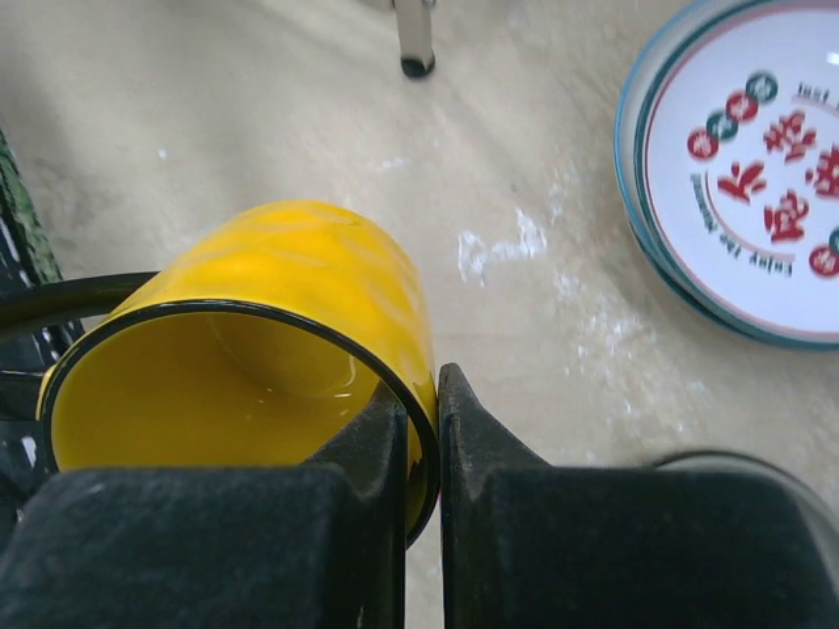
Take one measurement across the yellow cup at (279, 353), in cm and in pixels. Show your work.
True size: about 6.9 cm
Opposite edges: (105, 319), (433, 383)
Size in pixels = sqrt((433 - 105)^2 + (383 - 319)^2) = 334 px
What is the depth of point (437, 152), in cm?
33.9
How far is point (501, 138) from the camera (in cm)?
33.7
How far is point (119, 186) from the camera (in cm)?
35.2
